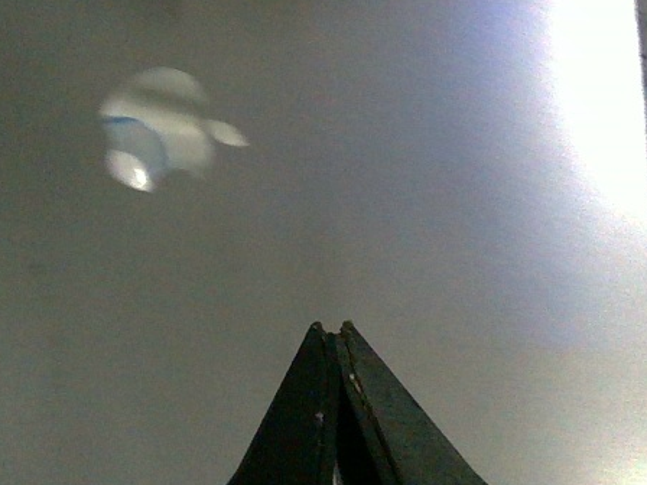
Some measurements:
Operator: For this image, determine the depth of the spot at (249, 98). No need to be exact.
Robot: Around 0.14 m.
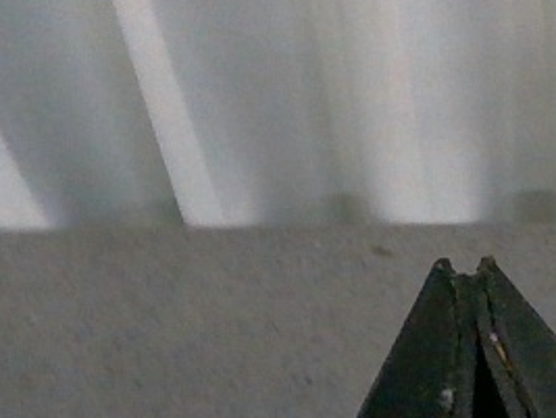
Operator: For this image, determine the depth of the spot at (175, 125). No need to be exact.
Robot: Around 0.53 m.
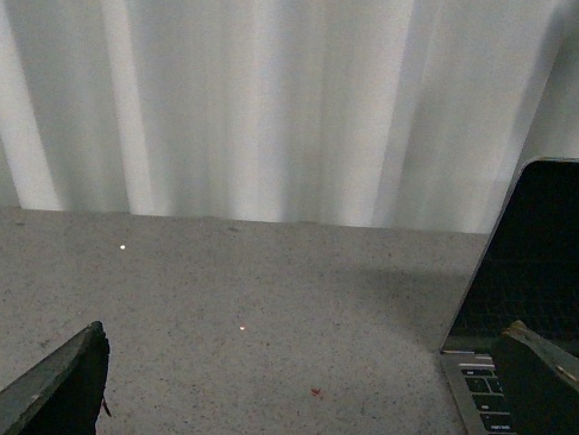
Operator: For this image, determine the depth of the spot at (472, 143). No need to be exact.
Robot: Around 0.62 m.
